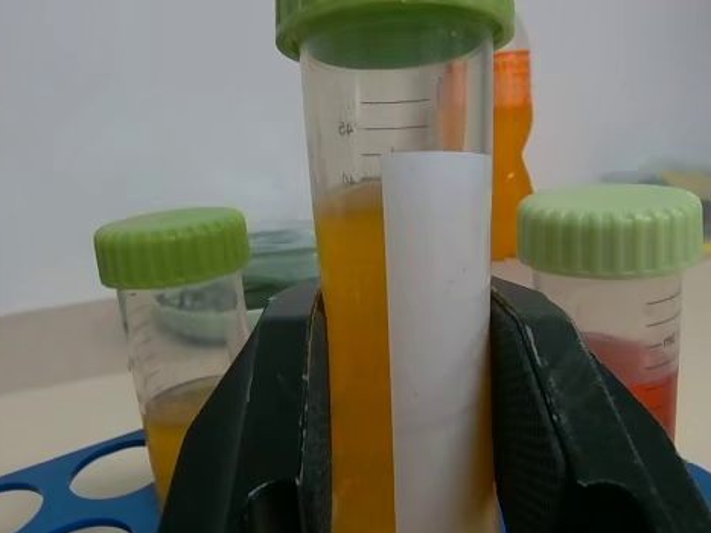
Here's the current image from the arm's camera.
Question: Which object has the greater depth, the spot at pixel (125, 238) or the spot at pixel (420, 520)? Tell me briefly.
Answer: The farther one is the spot at pixel (125, 238).

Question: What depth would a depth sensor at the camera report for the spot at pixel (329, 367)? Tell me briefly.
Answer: 8.7 cm, roughly.

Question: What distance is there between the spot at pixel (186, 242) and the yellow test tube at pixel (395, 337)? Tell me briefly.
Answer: Roughly 7.2 cm.

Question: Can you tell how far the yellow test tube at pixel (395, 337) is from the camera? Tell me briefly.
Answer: 7.9 cm from the camera.

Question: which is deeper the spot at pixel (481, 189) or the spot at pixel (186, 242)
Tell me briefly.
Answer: Farther: the spot at pixel (186, 242)

